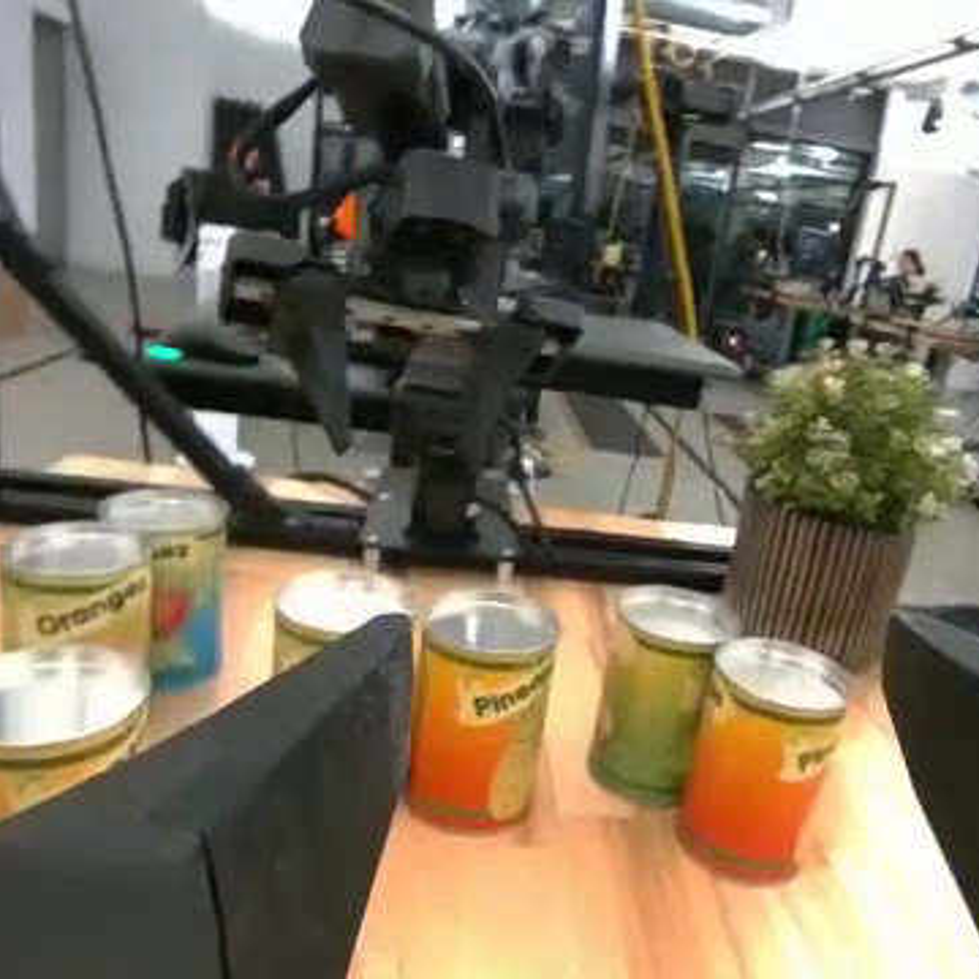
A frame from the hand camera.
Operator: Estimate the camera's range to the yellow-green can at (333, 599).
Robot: 41.9 cm
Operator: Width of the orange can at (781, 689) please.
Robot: 6.0 cm
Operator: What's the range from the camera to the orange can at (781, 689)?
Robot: 40.4 cm
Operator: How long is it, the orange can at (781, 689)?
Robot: 11.6 cm
